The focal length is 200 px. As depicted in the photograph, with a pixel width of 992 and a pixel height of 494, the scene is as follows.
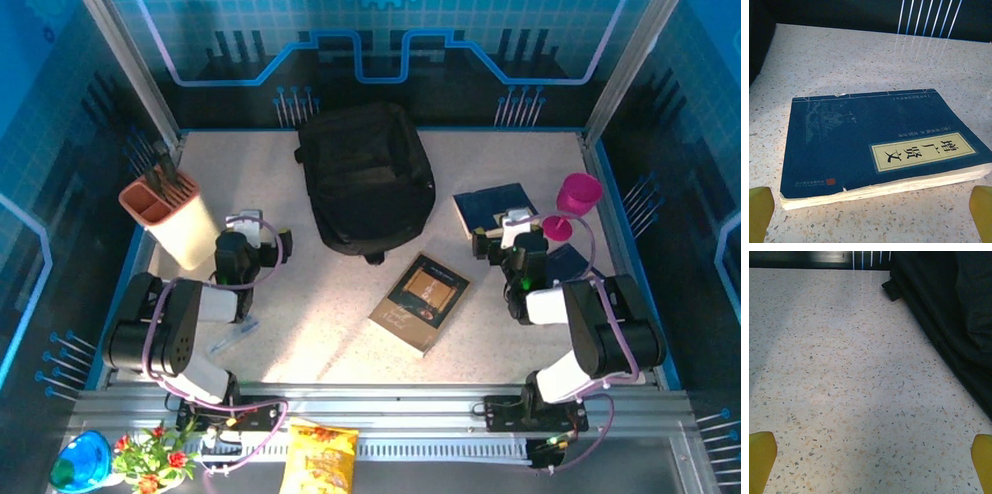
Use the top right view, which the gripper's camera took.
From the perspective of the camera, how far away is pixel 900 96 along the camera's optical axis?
9.93 inches

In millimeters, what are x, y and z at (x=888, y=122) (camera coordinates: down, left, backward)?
(1, -19, -214)

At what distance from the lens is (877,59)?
1.080ft

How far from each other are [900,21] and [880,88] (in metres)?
0.220

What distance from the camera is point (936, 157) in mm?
180

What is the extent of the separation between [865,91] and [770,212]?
199 mm

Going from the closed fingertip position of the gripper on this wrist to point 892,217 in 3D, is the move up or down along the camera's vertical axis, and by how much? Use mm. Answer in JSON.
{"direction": "down", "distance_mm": 43}

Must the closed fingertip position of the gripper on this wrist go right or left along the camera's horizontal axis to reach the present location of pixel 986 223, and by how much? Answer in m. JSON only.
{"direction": "right", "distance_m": 0.048}

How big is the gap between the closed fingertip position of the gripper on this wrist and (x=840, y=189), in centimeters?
6.9

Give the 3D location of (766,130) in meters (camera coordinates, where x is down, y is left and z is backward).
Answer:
(0.010, 0.111, -0.210)

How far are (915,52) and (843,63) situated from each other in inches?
5.33

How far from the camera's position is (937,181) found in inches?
6.84

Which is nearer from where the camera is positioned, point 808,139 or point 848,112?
point 808,139

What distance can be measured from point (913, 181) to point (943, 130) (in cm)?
7.2

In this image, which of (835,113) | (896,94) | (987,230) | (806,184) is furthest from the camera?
(896,94)

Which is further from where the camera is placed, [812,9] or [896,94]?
[812,9]

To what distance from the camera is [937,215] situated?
0.539 ft

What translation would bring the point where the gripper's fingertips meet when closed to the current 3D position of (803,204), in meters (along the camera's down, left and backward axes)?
(0.029, 0.052, -0.060)

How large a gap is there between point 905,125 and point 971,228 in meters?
0.107

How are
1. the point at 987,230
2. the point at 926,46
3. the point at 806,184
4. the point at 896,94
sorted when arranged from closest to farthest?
the point at 987,230 < the point at 806,184 < the point at 896,94 < the point at 926,46

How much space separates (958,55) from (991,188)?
33.3cm

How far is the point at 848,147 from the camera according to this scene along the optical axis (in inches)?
7.30

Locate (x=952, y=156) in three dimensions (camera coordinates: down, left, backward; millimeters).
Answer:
(32, -75, -182)

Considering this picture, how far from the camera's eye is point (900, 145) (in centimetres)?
19.1

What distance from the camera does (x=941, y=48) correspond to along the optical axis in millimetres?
376

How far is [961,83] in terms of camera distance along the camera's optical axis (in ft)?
0.988

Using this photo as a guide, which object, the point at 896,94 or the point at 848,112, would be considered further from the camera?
the point at 896,94
